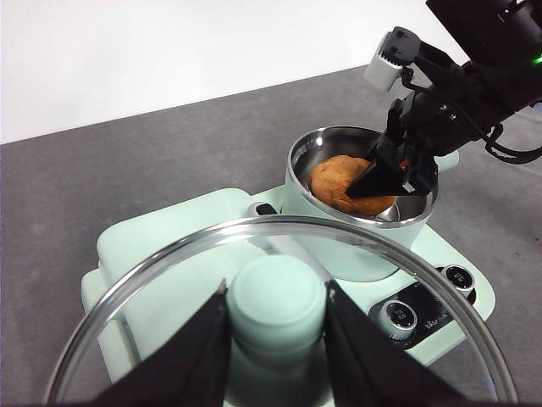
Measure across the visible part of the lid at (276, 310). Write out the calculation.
Actual size ≈ 14.8 cm
Opposite edges: (90, 310), (476, 310)
Apparent size = 476 - 90 = 386 px
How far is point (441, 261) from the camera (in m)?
0.426
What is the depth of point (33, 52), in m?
0.525
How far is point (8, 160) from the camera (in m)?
0.550
